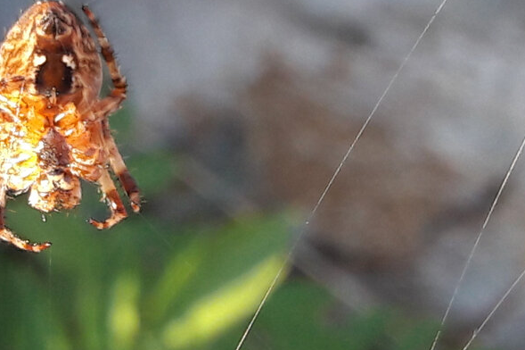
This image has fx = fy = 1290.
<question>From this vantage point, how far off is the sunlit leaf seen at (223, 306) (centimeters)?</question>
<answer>15.2 cm</answer>
